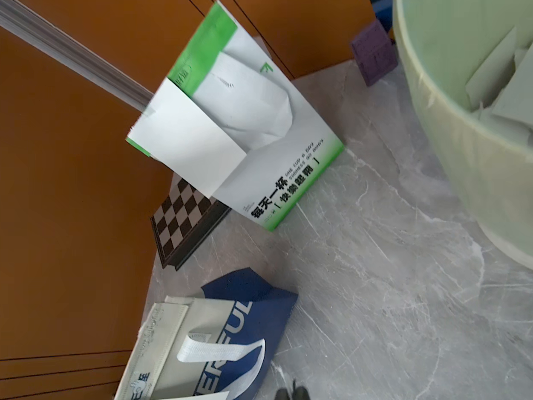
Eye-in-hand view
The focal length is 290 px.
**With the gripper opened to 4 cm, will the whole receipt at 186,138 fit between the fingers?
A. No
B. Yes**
A.

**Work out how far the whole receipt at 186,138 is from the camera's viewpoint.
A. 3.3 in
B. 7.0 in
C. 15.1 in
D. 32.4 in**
C.

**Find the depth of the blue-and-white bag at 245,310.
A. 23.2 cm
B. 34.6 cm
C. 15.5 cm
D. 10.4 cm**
B.

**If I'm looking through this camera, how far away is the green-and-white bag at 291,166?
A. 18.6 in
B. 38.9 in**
A.

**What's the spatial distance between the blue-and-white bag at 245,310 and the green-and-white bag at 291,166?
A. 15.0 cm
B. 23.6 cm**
B.

